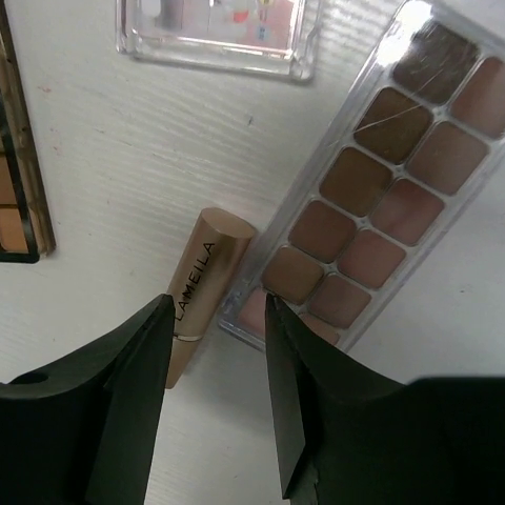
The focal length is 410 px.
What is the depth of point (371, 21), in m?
0.125
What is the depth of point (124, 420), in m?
0.085
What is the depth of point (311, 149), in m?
0.144
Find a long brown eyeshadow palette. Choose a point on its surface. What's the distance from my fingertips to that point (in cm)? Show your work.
Where the fingertips would meet: at (218, 304), depth: about 14.9 cm
Long brown eyeshadow palette: at (444, 99), depth: about 12.8 cm
Forward = object depth - fingertip depth = 12.8 - 14.9 = -2.1 cm
Right of the fingertips: about 7.2 cm
Down from the fingertips: about -6.7 cm
Total distance = sqrt(forward^2 + right^2 + down^2) = sqrt((-2.1)^2 + 7.2^2 + (-6.7)^2) = 10.1 cm
